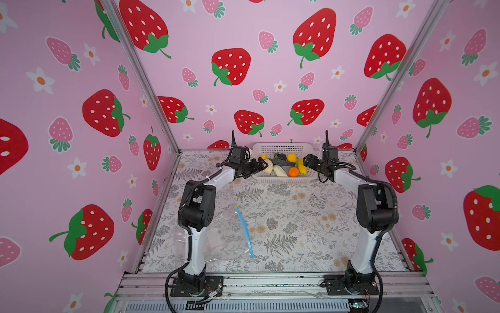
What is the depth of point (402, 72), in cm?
86.9
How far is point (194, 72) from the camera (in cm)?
90.6
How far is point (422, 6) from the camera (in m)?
0.72
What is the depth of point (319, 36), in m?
0.79
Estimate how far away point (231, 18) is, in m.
0.75
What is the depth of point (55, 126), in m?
0.52
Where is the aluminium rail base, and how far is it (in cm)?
(136, 292), 74.7 cm
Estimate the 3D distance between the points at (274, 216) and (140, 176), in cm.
66.3
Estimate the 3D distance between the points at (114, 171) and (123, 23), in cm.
57.7
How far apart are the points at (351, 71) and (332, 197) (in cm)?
63.1
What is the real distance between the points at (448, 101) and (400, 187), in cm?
39.9
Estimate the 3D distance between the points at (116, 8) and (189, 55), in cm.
27.6
